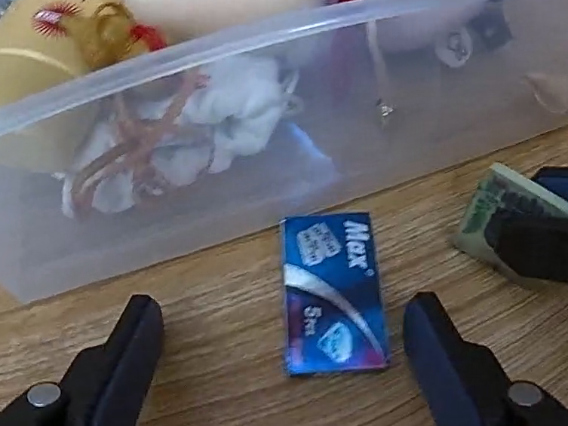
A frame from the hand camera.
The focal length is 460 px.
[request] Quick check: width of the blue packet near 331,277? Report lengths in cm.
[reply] 2.6 cm
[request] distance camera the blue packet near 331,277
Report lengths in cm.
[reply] 12.5 cm
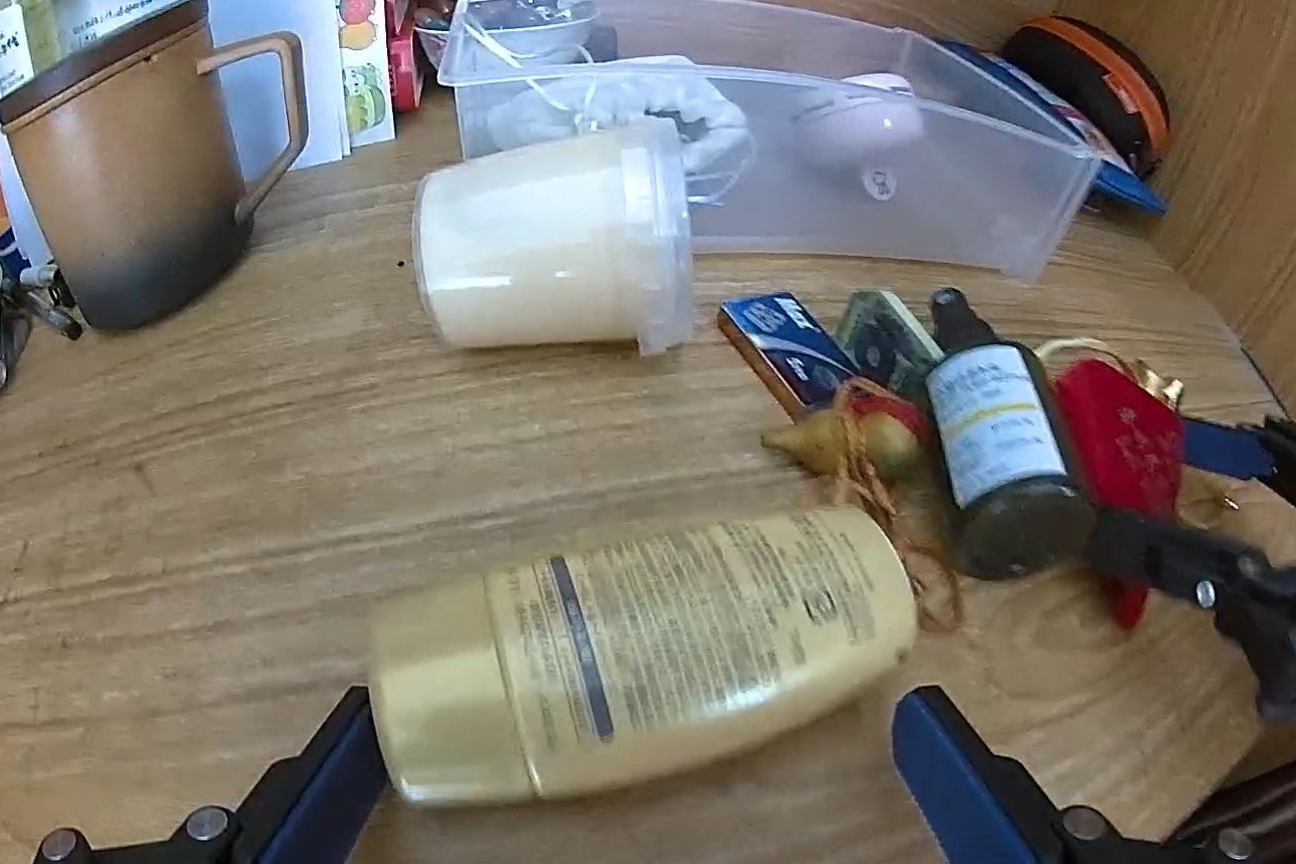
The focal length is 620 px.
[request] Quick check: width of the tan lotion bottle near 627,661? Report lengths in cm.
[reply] 4.3 cm
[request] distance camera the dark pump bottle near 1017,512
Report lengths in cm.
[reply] 12.0 cm
